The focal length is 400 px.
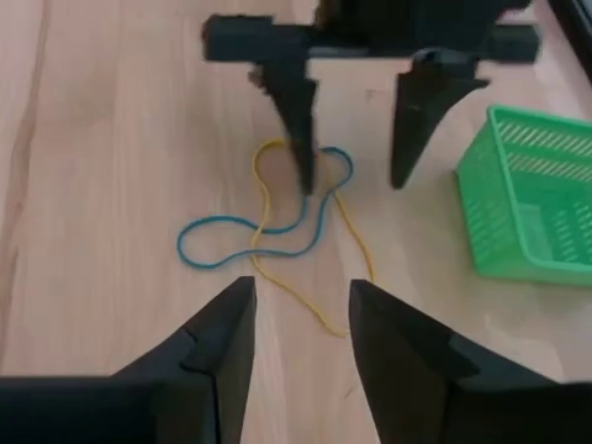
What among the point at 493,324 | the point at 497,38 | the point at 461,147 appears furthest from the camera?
the point at 461,147

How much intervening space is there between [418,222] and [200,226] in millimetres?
152

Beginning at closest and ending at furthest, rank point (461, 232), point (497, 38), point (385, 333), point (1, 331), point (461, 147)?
point (385, 333) → point (1, 331) → point (497, 38) → point (461, 232) → point (461, 147)

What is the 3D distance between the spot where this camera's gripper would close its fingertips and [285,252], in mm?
140

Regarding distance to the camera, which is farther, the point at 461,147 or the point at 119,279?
the point at 461,147

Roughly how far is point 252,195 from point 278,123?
0.208ft

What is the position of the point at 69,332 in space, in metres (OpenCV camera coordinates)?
(-0.117, 0.057, 0.198)

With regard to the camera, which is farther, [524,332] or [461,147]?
[461,147]

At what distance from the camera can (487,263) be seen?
0.27 metres

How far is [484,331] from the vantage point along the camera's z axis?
26.8 centimetres

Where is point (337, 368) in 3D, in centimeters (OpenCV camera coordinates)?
(2.3, 8.4, 23.1)

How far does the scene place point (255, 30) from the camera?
7.36 inches

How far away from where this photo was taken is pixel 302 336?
232 mm

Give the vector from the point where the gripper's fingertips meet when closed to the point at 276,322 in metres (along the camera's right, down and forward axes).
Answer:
(-0.014, 0.039, 0.121)

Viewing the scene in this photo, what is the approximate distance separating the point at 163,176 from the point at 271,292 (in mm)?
99

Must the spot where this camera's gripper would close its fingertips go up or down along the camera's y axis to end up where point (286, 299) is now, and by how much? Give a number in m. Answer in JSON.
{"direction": "down", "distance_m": 0.027}

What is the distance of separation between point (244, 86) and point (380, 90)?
11.3 centimetres

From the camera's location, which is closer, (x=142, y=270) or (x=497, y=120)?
(x=142, y=270)

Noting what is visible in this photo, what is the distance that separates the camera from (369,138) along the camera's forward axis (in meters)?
0.31

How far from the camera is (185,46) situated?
296 millimetres

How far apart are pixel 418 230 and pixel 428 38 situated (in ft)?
0.43

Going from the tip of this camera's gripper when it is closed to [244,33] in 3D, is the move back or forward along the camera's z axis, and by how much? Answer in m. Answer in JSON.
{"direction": "forward", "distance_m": 0.075}

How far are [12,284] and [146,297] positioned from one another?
0.07m

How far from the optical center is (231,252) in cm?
24.0

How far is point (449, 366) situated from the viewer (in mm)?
64

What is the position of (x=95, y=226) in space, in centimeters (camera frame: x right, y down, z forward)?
(-11.6, 0.2, 22.3)

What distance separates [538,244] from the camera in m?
0.31
